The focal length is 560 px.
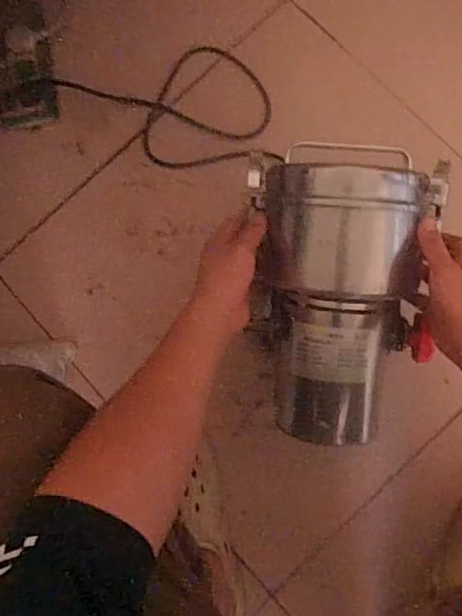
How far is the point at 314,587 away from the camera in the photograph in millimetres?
762

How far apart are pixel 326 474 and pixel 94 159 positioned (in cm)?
56.2

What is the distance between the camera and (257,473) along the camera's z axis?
781 mm

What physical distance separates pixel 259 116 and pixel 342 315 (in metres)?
0.374

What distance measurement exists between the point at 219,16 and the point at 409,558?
2.633 ft

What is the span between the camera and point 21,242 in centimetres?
83.5

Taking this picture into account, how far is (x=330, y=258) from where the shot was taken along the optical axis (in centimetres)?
55.4

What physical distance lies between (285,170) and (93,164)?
1.276 feet

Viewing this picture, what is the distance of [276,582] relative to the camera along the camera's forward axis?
30.16 inches

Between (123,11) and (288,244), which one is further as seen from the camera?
(123,11)

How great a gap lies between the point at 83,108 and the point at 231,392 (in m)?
0.471

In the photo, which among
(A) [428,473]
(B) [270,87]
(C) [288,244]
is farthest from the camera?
(B) [270,87]

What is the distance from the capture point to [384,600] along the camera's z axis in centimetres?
73.7

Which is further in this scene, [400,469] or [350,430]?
[400,469]

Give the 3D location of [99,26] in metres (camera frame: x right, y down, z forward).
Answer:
(-0.198, -0.426, 0.822)

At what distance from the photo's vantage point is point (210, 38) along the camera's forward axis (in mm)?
815

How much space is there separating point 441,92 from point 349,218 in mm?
364

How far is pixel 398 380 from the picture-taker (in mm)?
753

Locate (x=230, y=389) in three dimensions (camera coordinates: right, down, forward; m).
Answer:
(0.000, 0.110, 0.770)

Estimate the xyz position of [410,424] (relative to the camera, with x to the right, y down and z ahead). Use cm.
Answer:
(23.9, 15.3, 74.5)

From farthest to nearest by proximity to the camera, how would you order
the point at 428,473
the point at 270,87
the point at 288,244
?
the point at 270,87 → the point at 428,473 → the point at 288,244

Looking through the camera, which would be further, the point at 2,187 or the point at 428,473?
the point at 2,187

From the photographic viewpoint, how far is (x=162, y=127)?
2.650 feet
